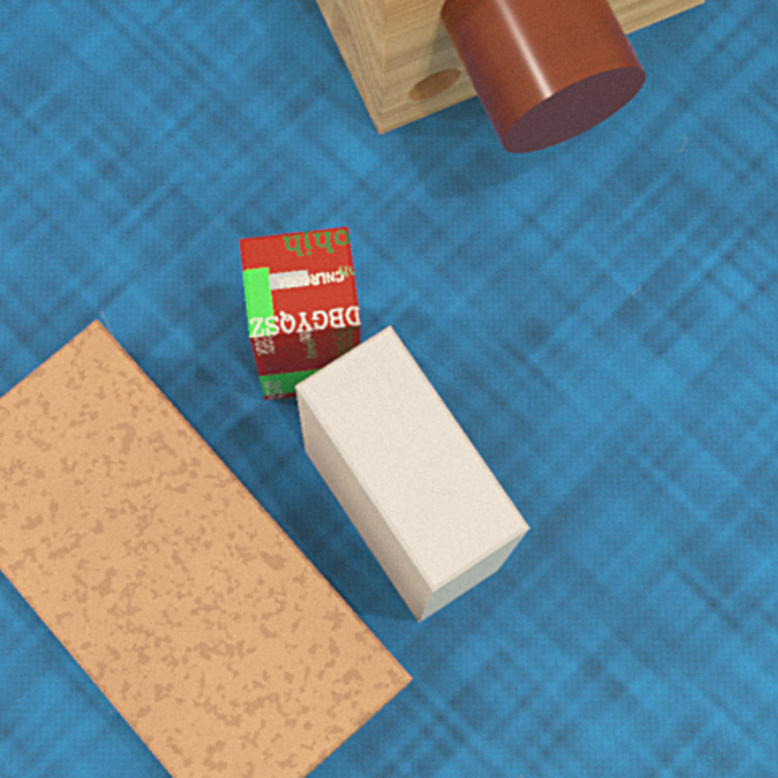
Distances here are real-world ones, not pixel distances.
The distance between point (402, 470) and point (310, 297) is 0.041 m.
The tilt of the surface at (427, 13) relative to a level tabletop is 90 deg.
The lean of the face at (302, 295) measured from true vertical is 90 deg.
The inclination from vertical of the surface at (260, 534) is 90 deg.
